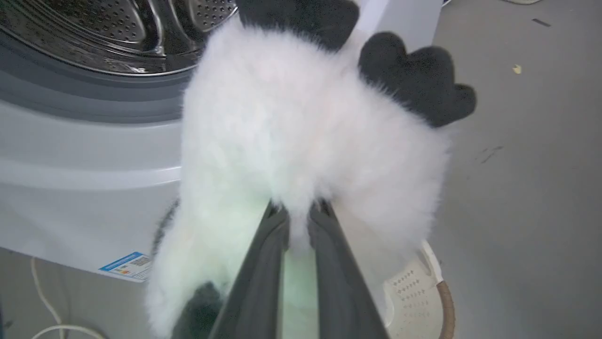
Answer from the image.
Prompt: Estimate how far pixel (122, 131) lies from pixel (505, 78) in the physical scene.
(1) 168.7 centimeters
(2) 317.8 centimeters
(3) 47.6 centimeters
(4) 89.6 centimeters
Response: 4

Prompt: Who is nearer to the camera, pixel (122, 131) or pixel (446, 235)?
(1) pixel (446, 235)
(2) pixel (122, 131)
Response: 2

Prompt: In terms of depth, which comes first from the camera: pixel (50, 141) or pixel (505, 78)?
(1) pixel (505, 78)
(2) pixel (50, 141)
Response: 2

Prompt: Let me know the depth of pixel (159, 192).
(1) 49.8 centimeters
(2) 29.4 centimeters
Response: 2

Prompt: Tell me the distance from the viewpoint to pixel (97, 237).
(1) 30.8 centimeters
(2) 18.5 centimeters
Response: 1

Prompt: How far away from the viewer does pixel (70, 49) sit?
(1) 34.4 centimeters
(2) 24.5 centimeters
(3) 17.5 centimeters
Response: 2

